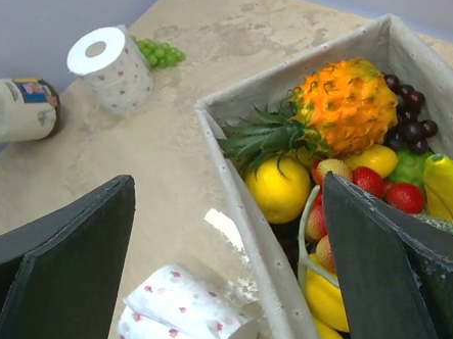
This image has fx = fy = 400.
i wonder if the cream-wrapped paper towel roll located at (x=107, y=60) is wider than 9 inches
no
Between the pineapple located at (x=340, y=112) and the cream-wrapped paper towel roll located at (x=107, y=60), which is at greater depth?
the cream-wrapped paper towel roll
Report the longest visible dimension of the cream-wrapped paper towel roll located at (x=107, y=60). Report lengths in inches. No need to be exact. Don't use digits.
six inches
